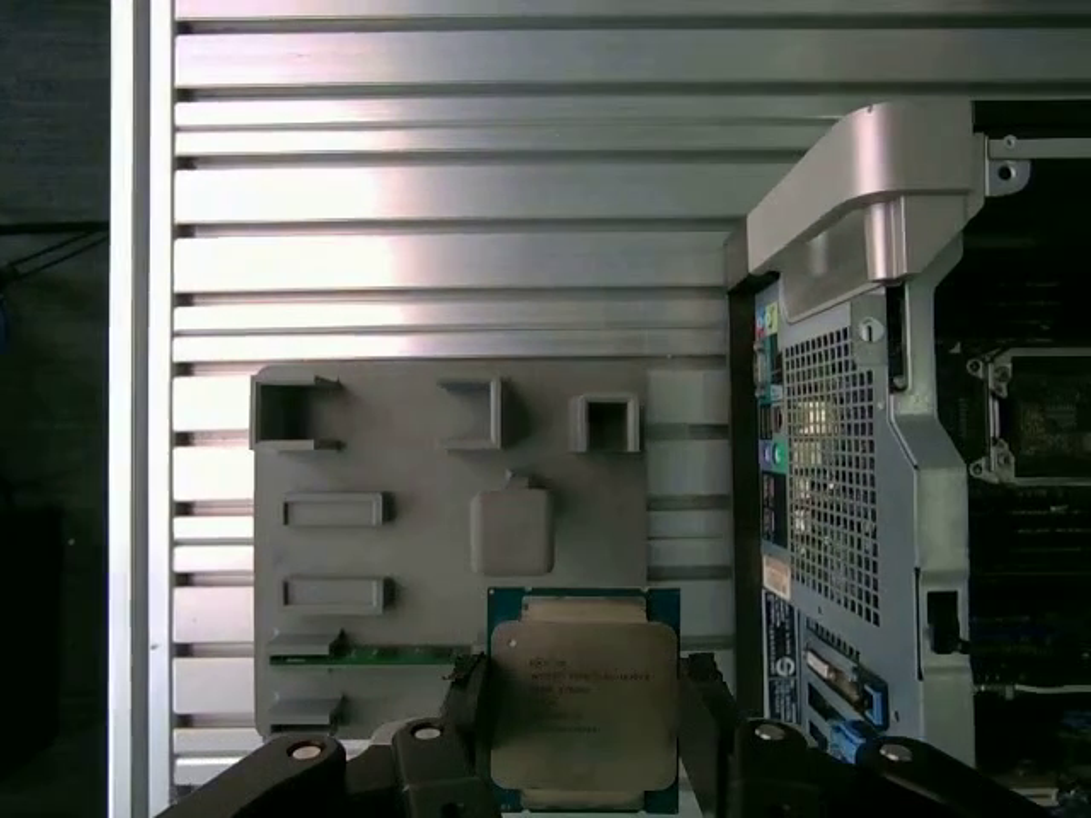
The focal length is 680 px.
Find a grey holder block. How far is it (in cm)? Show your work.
Location: (604, 421)
Opposite edges: (570, 422), (640, 422)
Span in pixels = 640 - 570 = 70 px
Physical span ~ 3.5 cm
Distance from the camera = focal length * physical span / span in pixels = 680 * 3.5 / 70 = 34.0 cm
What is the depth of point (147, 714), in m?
0.381
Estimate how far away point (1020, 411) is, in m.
0.363
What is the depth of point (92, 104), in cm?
125.5
